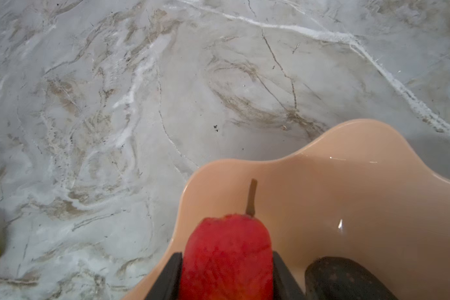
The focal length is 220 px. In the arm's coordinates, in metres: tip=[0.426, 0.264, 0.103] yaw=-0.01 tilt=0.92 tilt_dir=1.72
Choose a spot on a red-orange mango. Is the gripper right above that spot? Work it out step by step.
Red-orange mango: pixel (226, 269)
Where the gripper would land: (222, 261)
Error right in the picture ≈ 0.006 m
Error up in the picture ≈ -0.001 m
Picture right, in the arm's axes = (cos(yaw), sin(yaw)) = (cos(-0.01), sin(-0.01)) = (1.000, -0.010)
Picture up, in the arm's axes = (-sin(yaw), cos(yaw)) = (0.010, 1.000)
Move = error right × picture right + error up × picture up = 0.006 × (1.000, -0.010) + (-0.001) × (0.010, 1.000) = (0.006, -0.001) m
Target = tip + move = (0.426, 0.264) + (0.006, -0.001) = (0.432, 0.263) m
Length of the move = √(0.006² + (-0.001)²) = 0.006 m
Lined up (within 0.02 m)? 0.006 < 0.02, so yes
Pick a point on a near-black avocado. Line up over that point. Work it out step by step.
Near-black avocado: pixel (353, 290)
Where the gripper would land: (222, 261)
Error right in the picture ≈ 0.061 m
Error up in the picture ≈ -0.013 m
Picture right, in the arm's axes = (cos(yaw), sin(yaw)) = (cos(-0.01), sin(-0.01)) = (1.000, -0.010)
Picture up, in the arm's axes = (-sin(yaw), cos(yaw)) = (0.010, 1.000)
Move = error right × picture right + error up × picture up = 0.061 × (1.000, -0.010) + (-0.013) × (0.010, 1.000) = (0.061, -0.014) m
Target = tip + move = (0.426, 0.264) + (0.061, -0.014) = (0.487, 0.250) m
Length of the move = √(0.061² + (-0.014)²) = 0.063 m
Lined up already (within 0.02 m)? 0.063 ≥ 0.02, so no
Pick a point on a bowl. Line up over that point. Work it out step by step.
Bowl: pixel (390, 198)
Where the gripper would land: (222, 261)
Error right in the picture ≈ 0.093 m
Error up in the picture ≈ 0.029 m
Picture right, in the arm's axes = (cos(yaw), sin(yaw)) = (cos(-0.01), sin(-0.01)) = (1.000, -0.010)
Picture up, in the arm's axes = (-sin(yaw), cos(yaw)) = (0.010, 1.000)
Move = error right × picture right + error up × picture up = 0.093 × (1.000, -0.010) + 0.029 × (0.010, 1.000) = (0.093, 0.028) m
Target = tip + move = (0.426, 0.264) + (0.093, 0.028) = (0.519, 0.292) m
Length of the move = √(0.093² + 0.028²) = 0.097 m
Lined up already (within 0.02 m)? 0.097 ≥ 0.02, so no
